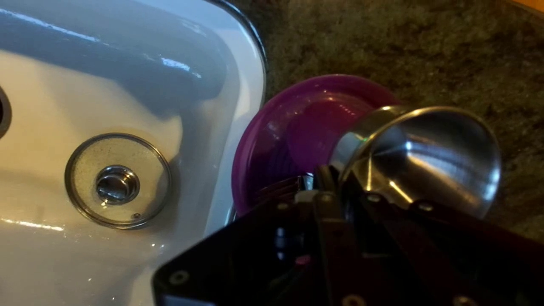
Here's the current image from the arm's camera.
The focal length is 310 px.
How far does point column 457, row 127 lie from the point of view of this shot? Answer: 166 mm
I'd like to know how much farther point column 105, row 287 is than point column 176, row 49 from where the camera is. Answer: 87 mm
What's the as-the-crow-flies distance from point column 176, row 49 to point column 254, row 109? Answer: 197 mm
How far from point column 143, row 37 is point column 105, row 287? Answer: 404 mm
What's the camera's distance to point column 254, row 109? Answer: 307 mm
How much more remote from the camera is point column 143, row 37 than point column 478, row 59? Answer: 112 mm
